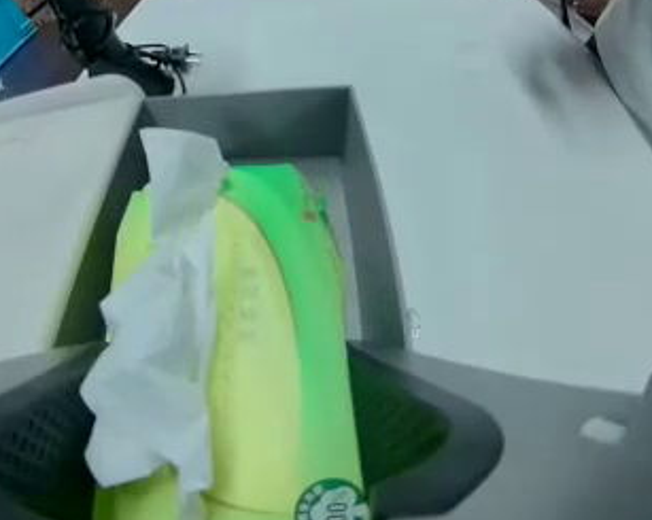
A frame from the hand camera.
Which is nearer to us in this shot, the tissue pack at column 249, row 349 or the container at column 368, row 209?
the tissue pack
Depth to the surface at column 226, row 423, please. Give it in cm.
9.2 cm
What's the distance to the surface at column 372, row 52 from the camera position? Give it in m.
0.272 m
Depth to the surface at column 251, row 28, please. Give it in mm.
295 mm
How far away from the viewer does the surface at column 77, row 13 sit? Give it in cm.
14.2 cm
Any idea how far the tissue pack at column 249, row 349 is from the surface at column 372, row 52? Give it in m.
0.289 m
